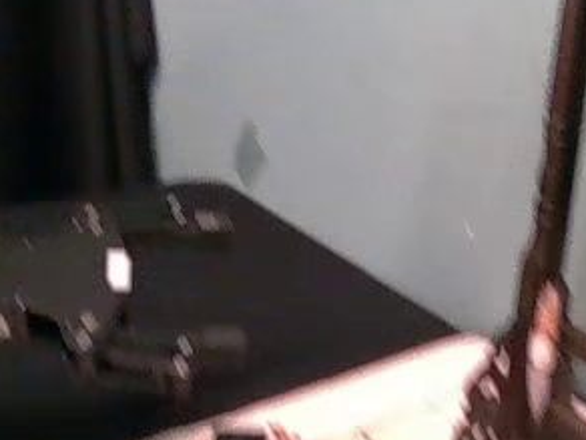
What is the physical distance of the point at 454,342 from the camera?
581mm

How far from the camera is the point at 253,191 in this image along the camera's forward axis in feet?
2.920

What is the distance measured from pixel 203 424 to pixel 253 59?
0.444 m

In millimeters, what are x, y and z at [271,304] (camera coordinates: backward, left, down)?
(-645, 16, 68)

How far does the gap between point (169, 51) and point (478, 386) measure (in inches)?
28.00

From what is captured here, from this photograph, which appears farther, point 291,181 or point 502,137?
point 291,181

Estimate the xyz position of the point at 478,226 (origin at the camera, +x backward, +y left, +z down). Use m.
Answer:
(-0.581, -0.139, 0.005)

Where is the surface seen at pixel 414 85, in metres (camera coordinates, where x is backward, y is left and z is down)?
(-0.617, -0.096, -0.106)

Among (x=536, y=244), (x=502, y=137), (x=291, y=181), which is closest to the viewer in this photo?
(x=536, y=244)

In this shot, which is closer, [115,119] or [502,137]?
[502,137]

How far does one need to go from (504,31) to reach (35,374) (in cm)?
39.1

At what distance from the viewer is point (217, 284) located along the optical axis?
0.683 meters

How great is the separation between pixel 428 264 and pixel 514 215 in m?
0.112

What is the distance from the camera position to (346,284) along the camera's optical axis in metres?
0.683

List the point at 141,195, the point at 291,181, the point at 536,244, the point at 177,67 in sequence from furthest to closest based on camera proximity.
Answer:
the point at 177,67
the point at 141,195
the point at 291,181
the point at 536,244

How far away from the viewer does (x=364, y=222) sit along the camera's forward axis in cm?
71.4

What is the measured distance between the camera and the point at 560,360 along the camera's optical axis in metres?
0.392

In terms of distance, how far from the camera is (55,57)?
999 millimetres

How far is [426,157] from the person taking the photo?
2.036ft

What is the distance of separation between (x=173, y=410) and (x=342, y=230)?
28.8 centimetres

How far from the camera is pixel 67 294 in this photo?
374mm

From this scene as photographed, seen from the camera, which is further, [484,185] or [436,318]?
[436,318]

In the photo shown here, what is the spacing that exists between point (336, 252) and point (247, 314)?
0.153 m
